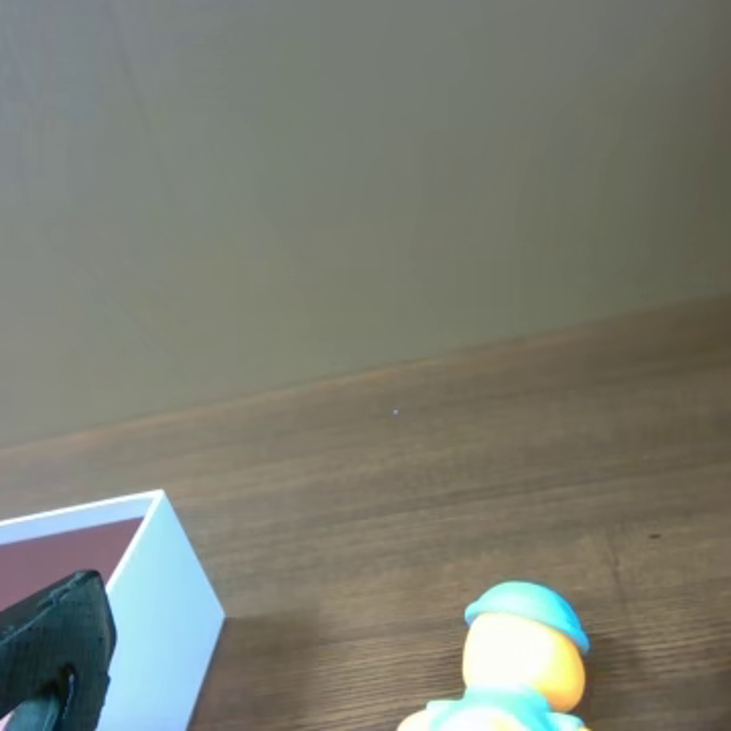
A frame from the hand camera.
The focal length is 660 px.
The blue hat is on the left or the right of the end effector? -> right
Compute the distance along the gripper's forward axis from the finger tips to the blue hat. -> 5.6 inches
